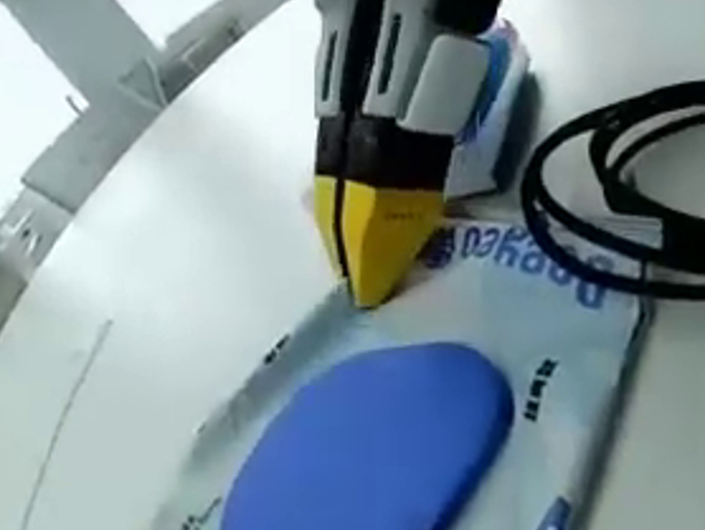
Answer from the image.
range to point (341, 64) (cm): 19.6
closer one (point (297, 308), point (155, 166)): point (297, 308)
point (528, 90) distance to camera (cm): 29.8
